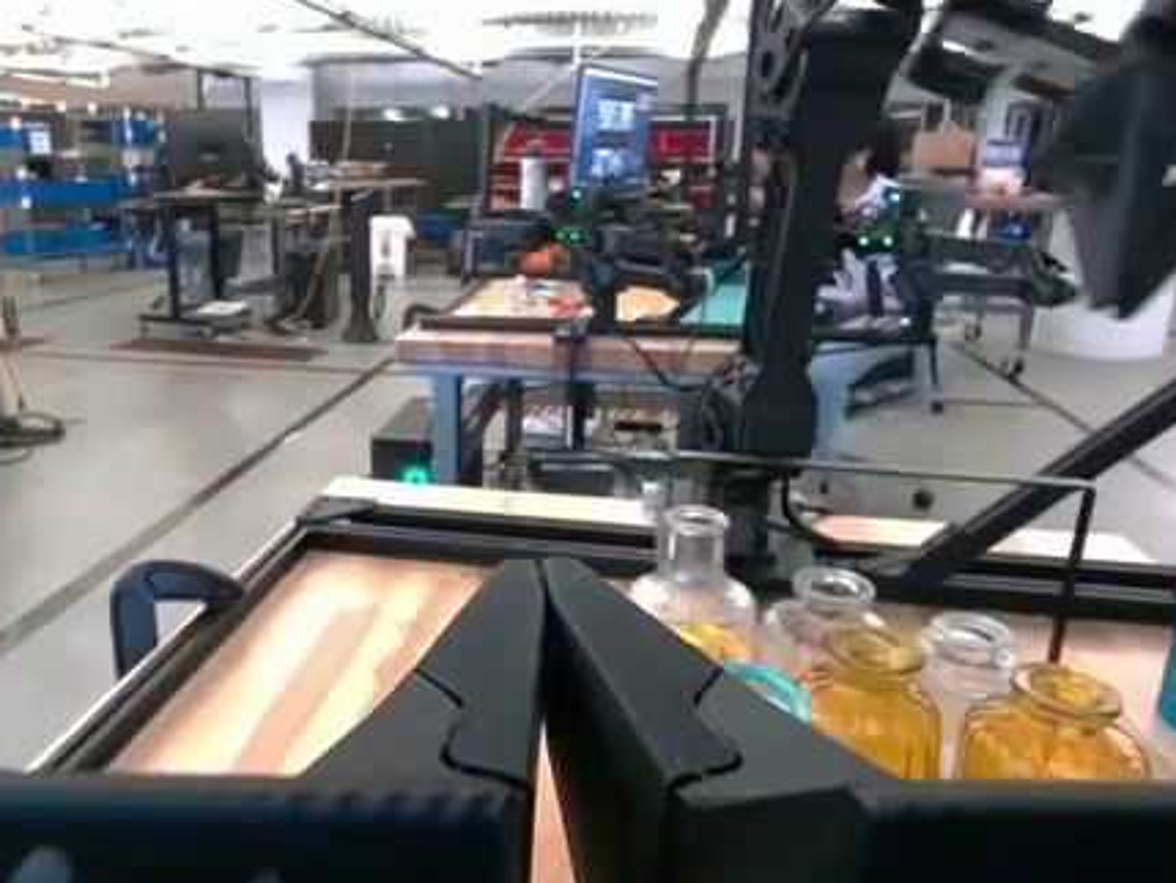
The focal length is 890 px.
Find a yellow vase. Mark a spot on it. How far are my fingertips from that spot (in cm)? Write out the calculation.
Where the fingertips would meet: at (548, 601), depth ≈ 11.0 cm
Yellow vase: at (873, 703), depth ≈ 33.0 cm
Forward = object depth - fingertip depth = 33.0 - 11.0 = 22.0 cm
Right of the fingertips ≈ 14.2 cm
Down from the fingertips ≈ 7.7 cm
Total distance = √(forward² + right² + down²) = √(22.0² + 14.2² + 7.7²) = 27.3 cm
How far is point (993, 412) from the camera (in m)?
3.963
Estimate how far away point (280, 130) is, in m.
5.506
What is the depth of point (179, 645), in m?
0.617
